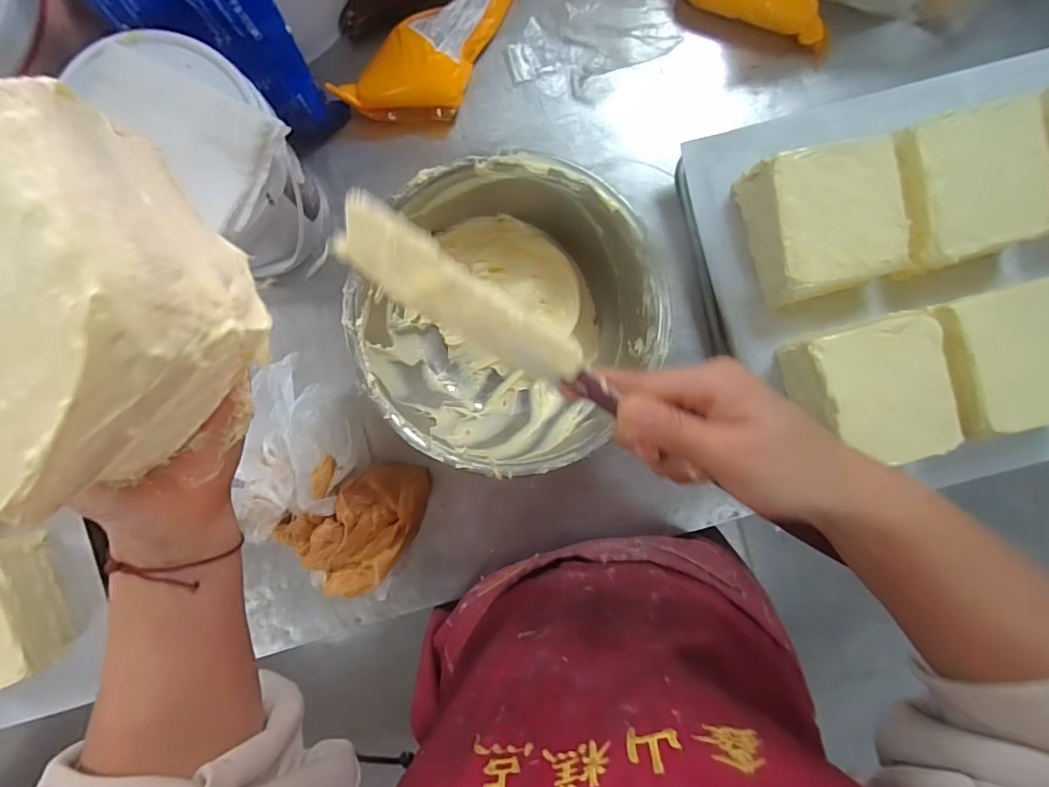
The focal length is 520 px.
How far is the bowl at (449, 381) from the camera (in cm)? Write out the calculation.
Edges: (342, 313), (672, 313)
Actual span: about 31.5 cm
Span in pixels = 672 - 342 = 330 px
Depth = focal length * actual span / span in pixels = 520 * 31.5 / 330 = 49.6 cm
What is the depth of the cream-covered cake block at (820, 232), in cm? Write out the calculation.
Edges: (747, 240), (904, 195)
Actual span: about 15.4 cm
Span in pixels = sqrt((904 - 747)^2 + (240 - 195)^2) = 163 px
Depth = focal length * actual span / span in pixels = 520 * 15.4 / 163 = 49.1 cm
